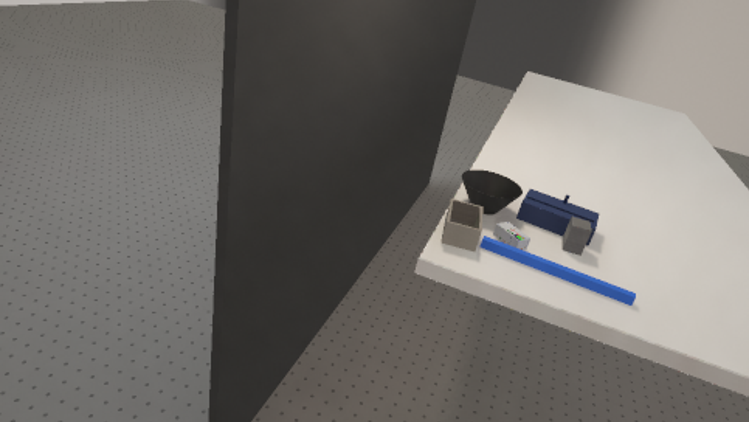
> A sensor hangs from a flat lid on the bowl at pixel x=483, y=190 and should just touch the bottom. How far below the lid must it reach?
~4.8 centimeters.
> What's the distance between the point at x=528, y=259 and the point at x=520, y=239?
~4.0 centimeters.
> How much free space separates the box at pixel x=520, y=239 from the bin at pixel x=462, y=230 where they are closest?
~2.8 centimeters.
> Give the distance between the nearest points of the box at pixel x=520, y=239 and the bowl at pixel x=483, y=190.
~3.8 centimeters.
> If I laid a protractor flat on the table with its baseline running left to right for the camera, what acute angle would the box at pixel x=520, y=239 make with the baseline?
~60°.
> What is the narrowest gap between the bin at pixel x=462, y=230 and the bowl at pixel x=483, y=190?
~2.6 centimeters.
